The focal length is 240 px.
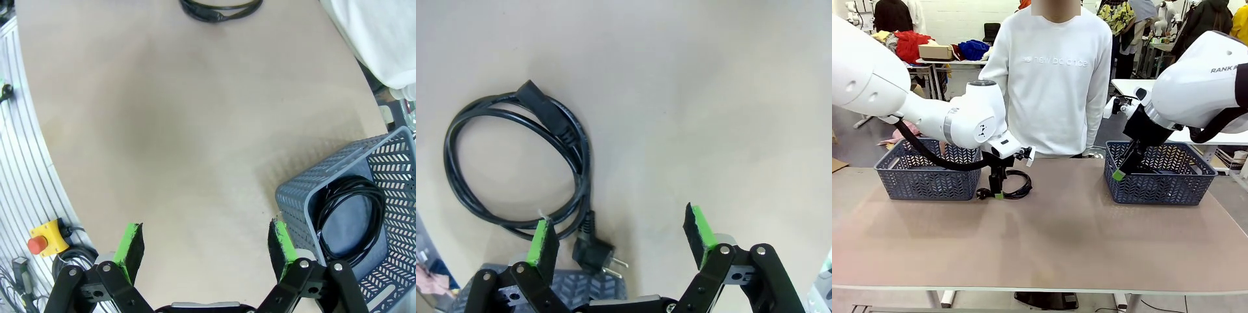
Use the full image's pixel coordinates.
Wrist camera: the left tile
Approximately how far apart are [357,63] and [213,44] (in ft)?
0.961

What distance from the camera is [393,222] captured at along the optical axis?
349 millimetres

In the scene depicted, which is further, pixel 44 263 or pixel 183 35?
pixel 44 263

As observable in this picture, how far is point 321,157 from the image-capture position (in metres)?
0.372

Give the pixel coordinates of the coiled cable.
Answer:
(221, 7)

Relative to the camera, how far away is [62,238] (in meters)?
0.447

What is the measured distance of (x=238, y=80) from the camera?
0.360 m

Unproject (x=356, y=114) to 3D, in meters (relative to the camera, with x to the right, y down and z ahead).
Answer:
(0.281, -0.089, 0.377)

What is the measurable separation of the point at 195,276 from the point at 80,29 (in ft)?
1.583

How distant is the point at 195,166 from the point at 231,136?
0.071 m

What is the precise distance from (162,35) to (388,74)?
1.412 feet

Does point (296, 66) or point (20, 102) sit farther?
point (20, 102)

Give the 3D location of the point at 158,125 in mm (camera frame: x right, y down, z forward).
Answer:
(-77, -55, 352)

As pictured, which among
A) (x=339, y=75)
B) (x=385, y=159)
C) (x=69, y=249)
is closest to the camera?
(x=385, y=159)

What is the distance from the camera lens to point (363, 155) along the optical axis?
0.249 m

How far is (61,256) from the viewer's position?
0.451 m

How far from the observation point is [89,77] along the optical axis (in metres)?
0.342

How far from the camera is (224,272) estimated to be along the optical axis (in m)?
0.363
